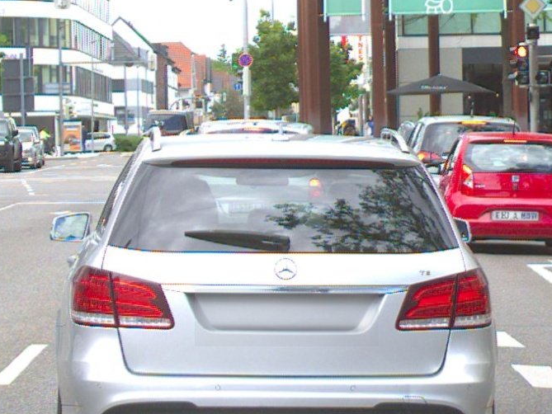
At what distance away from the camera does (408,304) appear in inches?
426

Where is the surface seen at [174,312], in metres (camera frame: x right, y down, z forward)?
(-0.39, 0.41, 10.91)

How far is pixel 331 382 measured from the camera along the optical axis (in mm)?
10826

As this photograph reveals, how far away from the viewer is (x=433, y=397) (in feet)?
35.5

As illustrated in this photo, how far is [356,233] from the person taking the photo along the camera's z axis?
10.9 meters

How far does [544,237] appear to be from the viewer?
3326 cm

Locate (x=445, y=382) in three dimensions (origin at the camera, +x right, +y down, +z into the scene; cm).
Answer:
(66, 67, 1091)

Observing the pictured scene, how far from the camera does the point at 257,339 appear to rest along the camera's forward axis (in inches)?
428

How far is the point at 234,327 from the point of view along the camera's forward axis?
10709 mm

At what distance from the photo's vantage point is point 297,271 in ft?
35.6

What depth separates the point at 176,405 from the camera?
10751mm
